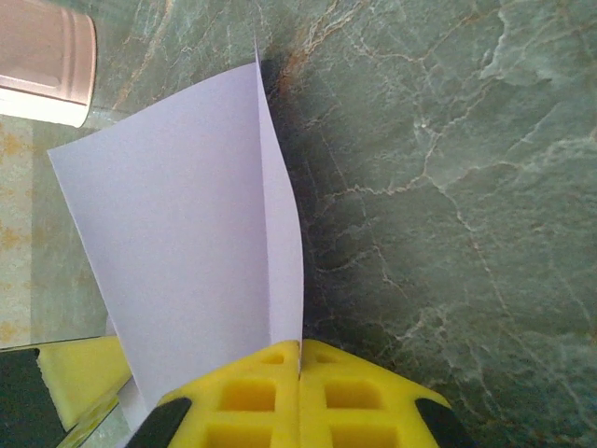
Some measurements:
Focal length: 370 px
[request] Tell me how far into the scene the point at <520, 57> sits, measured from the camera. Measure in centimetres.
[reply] approximately 6.9 cm
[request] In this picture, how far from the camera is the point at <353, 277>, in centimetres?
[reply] approximately 9.7 cm
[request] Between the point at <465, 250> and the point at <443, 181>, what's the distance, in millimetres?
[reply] approximately 16 mm
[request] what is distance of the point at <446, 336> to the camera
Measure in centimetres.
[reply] approximately 7.9 cm
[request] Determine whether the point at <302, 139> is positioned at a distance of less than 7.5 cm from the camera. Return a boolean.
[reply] false
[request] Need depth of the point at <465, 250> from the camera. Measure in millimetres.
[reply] approximately 76 mm
